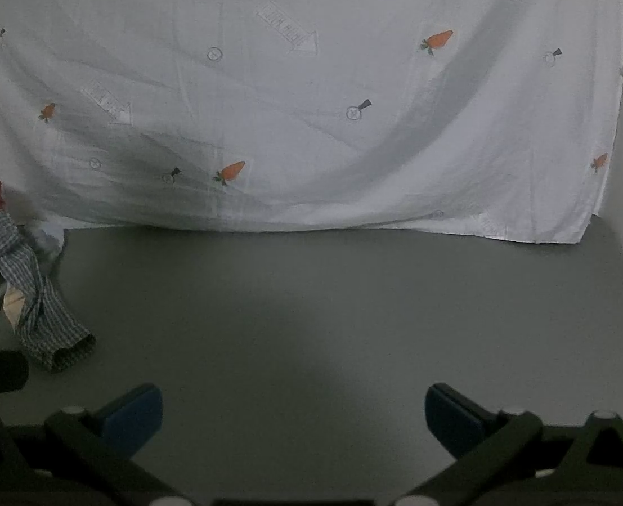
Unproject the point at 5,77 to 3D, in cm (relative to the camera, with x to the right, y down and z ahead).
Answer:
(-73.5, -44.6, 75.2)

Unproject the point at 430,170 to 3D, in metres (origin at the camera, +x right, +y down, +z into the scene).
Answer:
(0.247, -0.172, 0.833)

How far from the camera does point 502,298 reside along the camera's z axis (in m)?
0.70

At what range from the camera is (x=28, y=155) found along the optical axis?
0.84 m

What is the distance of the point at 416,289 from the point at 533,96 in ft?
1.57

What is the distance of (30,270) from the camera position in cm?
61.3

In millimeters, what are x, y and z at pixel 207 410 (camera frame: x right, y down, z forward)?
(-125, 188, 466)

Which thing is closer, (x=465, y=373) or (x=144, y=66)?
(x=465, y=373)

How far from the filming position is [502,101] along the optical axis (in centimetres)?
74.9

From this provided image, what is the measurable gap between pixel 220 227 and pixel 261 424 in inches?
21.01

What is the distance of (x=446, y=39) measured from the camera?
69.5 centimetres

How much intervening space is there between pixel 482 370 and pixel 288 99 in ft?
1.91

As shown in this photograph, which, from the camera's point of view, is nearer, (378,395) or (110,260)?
(378,395)

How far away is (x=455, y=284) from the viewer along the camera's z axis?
2.409ft

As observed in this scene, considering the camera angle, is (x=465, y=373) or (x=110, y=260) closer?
(x=465, y=373)

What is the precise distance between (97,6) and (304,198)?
2.038 ft

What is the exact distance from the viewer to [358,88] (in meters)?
0.75

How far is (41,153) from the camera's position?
2.735 ft

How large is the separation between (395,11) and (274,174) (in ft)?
1.33

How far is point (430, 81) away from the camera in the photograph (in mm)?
734

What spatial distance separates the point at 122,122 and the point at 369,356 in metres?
0.68
